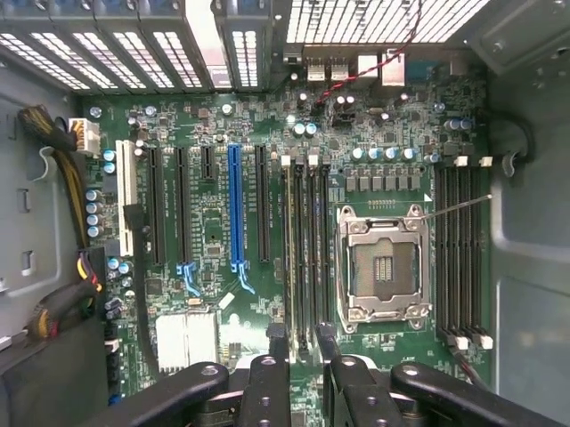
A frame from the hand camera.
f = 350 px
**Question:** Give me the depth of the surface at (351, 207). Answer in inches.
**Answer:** 11.0 in from the camera.

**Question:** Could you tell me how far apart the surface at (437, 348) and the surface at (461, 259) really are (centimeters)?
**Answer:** That's roughly 7.7 cm.

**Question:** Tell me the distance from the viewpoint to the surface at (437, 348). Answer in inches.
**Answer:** 11.4 in, roughly.

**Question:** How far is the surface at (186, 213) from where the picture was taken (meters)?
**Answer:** Somewhere near 0.269 m.

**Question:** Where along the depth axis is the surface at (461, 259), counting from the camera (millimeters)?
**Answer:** Its depth is about 284 mm.

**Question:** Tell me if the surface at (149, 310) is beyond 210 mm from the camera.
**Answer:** yep

